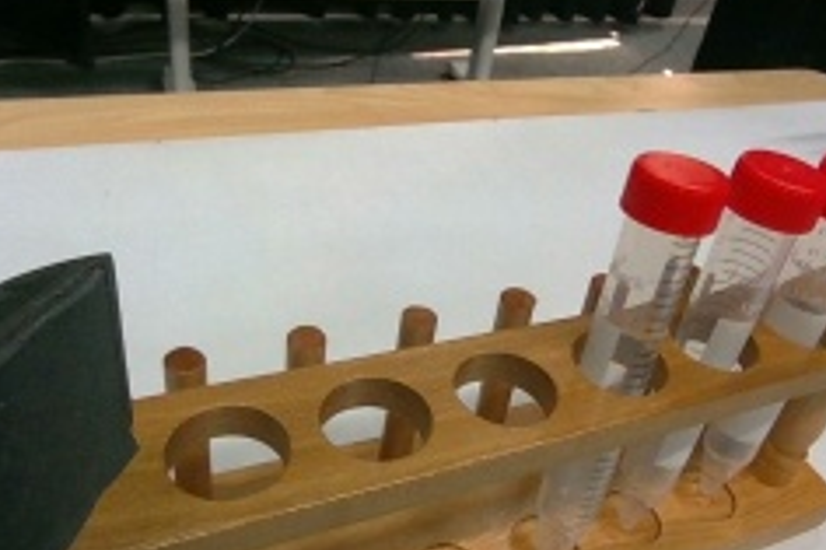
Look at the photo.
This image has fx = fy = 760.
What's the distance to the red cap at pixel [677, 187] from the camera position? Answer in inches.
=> 6
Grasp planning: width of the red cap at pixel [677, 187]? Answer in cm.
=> 2
